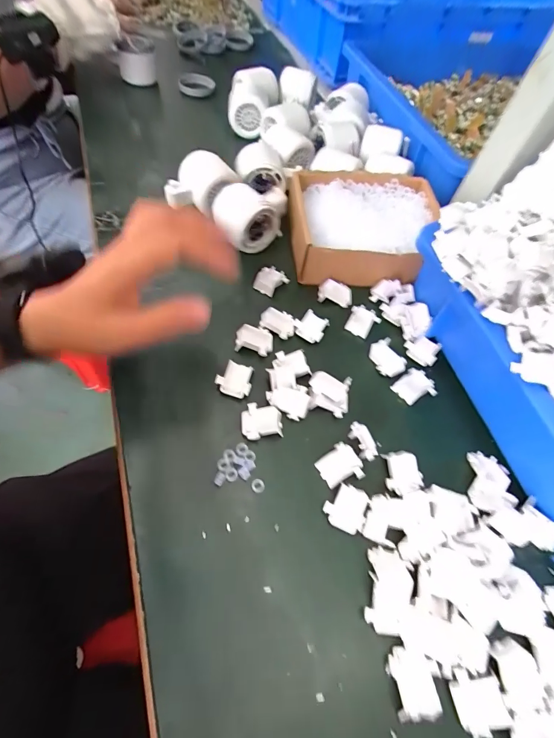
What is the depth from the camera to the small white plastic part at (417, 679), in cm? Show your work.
Opposite edges: (399, 646), (420, 722)
Physical size across the view ≈ 4.9 cm
Apparent size = √((420 − 399)² + (722 − 646)²) = 79 px
Focal length ≈ 360 px
Depth = focal length × physical size ÷ apparent size = 360 × 4.9 ÷ 79 = 22.3 cm
